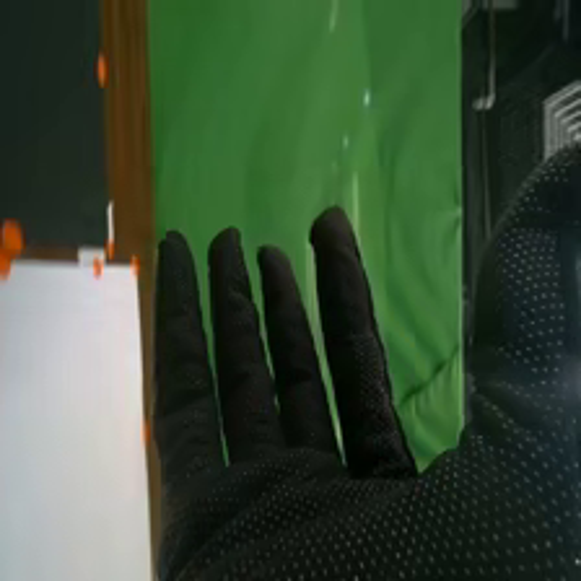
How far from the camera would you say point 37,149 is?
0.827 feet

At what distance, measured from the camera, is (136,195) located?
1.434 feet

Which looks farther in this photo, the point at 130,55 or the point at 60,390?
the point at 130,55

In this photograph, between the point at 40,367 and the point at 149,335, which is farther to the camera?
the point at 149,335

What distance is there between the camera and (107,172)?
1.176ft

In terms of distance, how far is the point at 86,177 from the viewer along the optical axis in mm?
317

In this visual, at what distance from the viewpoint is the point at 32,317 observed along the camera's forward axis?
23.9 cm

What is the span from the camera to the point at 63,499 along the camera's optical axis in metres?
0.263

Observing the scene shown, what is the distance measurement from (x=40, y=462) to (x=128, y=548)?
6.44 inches

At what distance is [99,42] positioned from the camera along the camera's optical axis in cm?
35.2

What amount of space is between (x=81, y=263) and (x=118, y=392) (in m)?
0.105

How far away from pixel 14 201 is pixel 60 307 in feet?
0.211

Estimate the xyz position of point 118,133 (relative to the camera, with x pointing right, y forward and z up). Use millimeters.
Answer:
(-234, 389, 116)

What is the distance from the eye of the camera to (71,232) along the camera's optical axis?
28.8 cm

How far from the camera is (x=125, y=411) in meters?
0.376

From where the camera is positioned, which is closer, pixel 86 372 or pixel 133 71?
pixel 86 372

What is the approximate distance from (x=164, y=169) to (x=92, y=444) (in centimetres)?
33.8

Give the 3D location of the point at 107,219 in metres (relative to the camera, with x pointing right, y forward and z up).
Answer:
(-0.226, 0.354, 0.047)

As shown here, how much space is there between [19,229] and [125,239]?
16.8 cm

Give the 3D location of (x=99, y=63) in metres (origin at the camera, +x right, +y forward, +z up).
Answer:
(-0.235, 0.352, 0.154)

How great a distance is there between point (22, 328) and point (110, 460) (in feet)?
0.474
